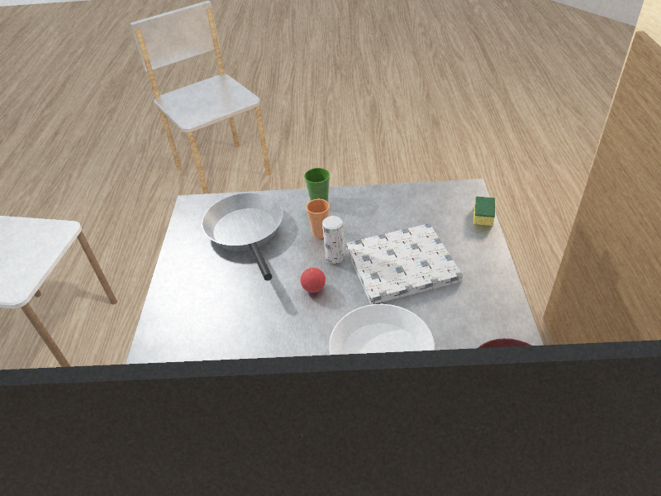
> Looking at this photo, is the point at (393, 196) or the box at pixel (402, 263) farther from where the picture was taken?
the point at (393, 196)
> Looking at this photo, is the point at (239, 380) or the sponge at pixel (484, 211) farther from where the picture was taken?
the sponge at pixel (484, 211)
> Looking at this photo, is the point at (373, 331) or the point at (236, 240) farther from where the picture was taken?
the point at (236, 240)
> Looking at this photo, is the point at (202, 176) or the cup at pixel (317, 216) farther from where the picture was taken?
the point at (202, 176)
> How far does the camera sit from the point at (210, 262)?
1.54 m
> Guess how far the point at (434, 277) is from the lens.
1.41 m
